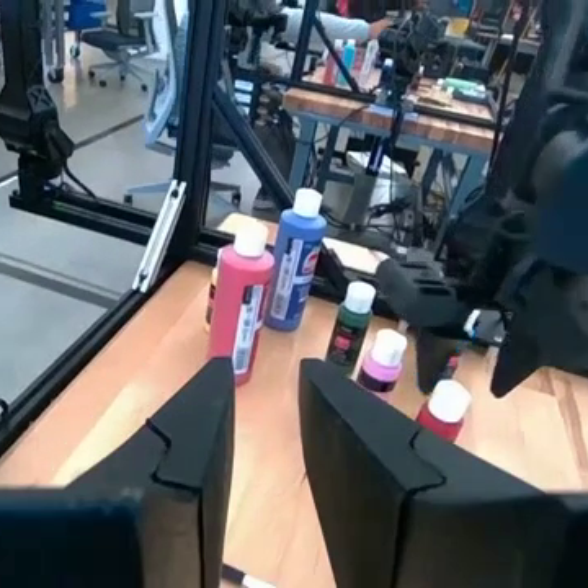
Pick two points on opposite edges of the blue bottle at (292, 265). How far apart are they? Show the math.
Real size ≈ 16.5 cm
Endpoints: (276, 329), (311, 190)
Apparent size = √((311 - 276)² + (329 - 190)²) = 143 px
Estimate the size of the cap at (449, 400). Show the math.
Real size ≈ 3.2 cm
Endpoints: (440, 420), (458, 384)
Apparent size = √((458 - 440)² + (420 - 384)²) = 40 px
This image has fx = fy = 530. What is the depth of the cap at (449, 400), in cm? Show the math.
Distance from the camera = focal length × real size / apparent size = 530 × 3.2 / 40 = 42.4 cm
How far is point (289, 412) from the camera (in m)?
0.511
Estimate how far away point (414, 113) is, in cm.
180.7
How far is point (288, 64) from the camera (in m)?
2.074
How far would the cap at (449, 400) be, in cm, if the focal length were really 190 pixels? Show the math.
Distance from the camera = focal length × real size / apparent size = 190 × 3.2 / 40 = 15.2 cm
